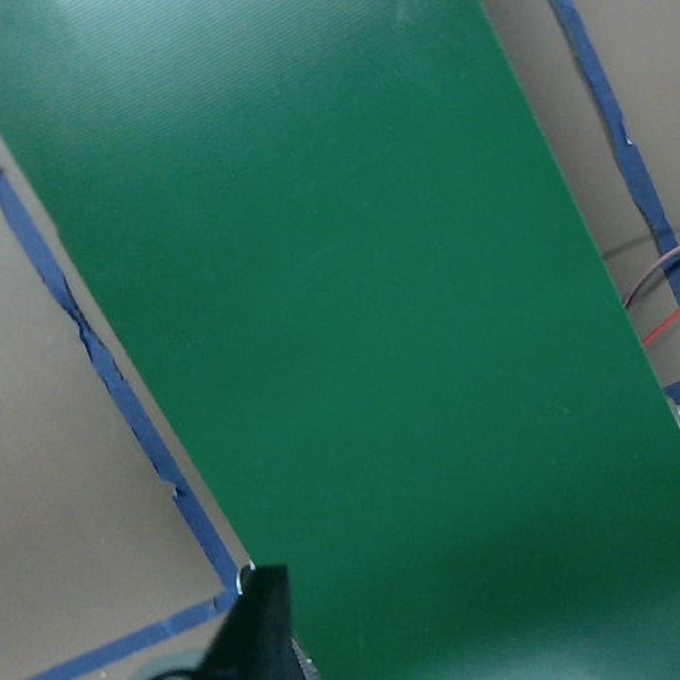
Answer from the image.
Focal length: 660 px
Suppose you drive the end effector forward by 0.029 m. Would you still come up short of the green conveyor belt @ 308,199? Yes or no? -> Yes
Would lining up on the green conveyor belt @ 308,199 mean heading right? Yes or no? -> No
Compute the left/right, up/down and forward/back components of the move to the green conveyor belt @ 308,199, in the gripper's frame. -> Left: 0.051 m, up: 0.096 m and forward: 0.055 m
